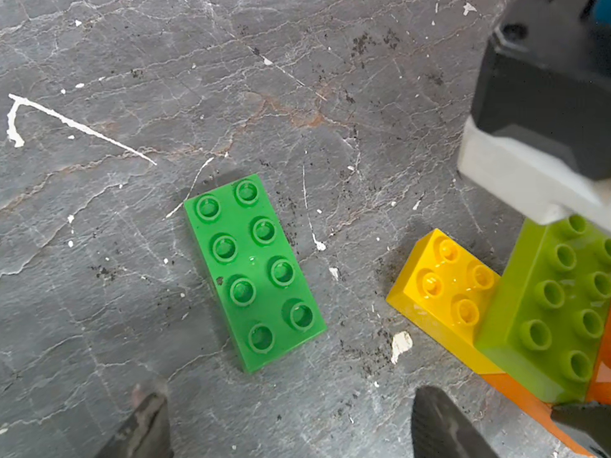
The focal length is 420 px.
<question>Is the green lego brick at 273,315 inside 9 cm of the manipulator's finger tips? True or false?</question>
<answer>true</answer>
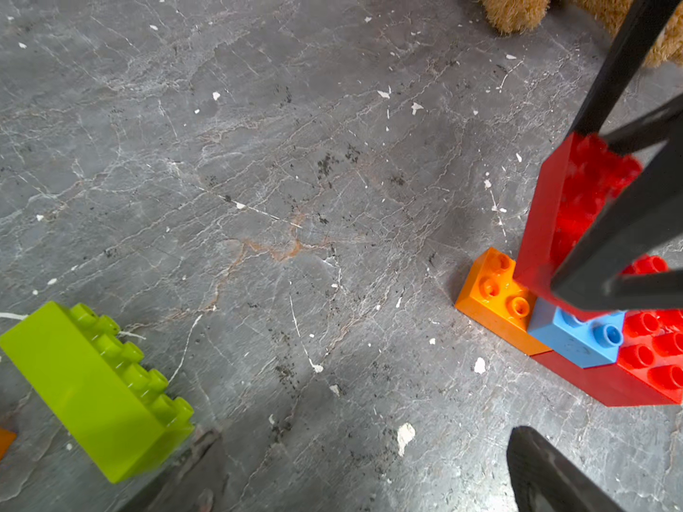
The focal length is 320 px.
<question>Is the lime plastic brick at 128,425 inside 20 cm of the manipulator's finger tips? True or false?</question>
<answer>true</answer>
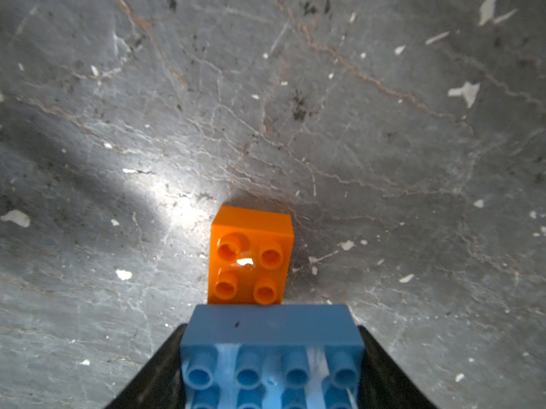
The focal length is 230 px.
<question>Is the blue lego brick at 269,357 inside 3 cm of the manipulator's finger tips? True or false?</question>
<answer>true</answer>
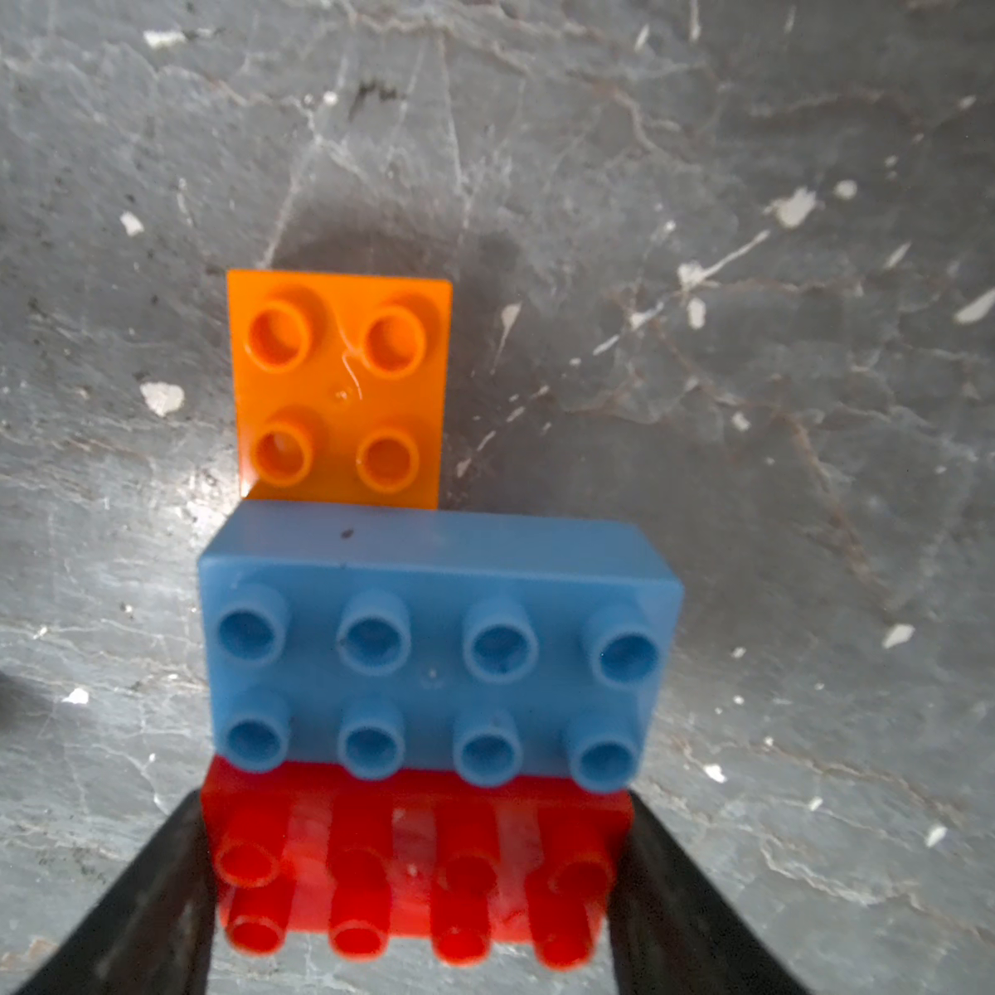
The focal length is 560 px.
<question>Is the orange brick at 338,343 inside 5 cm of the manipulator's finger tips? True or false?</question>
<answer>false</answer>
